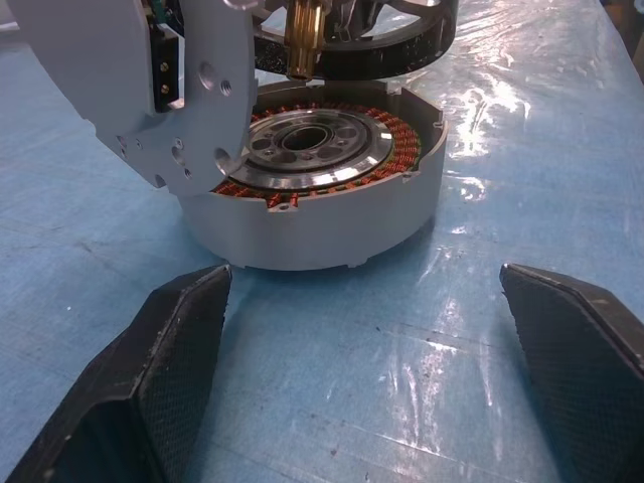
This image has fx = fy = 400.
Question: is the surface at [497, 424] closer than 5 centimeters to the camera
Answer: nope

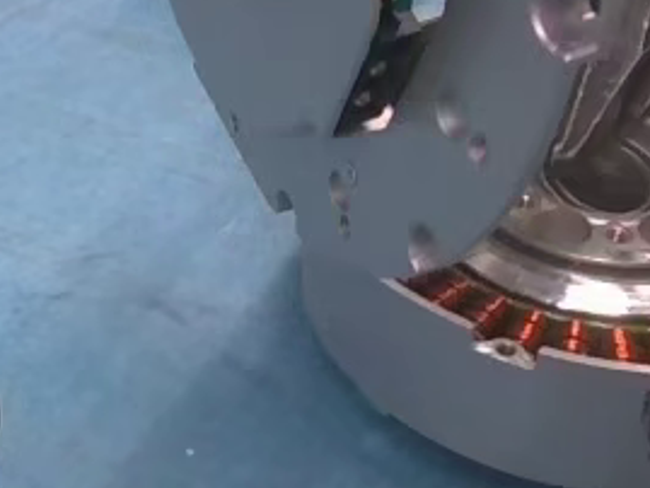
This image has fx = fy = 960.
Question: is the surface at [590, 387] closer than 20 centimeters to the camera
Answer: yep

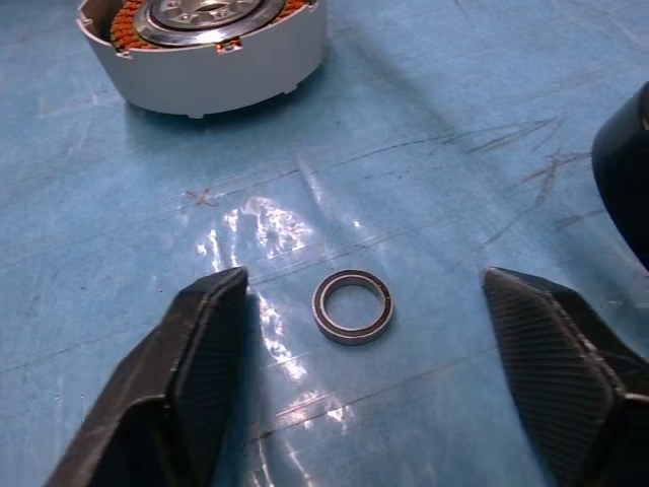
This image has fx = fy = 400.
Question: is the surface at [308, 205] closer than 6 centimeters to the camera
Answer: nope

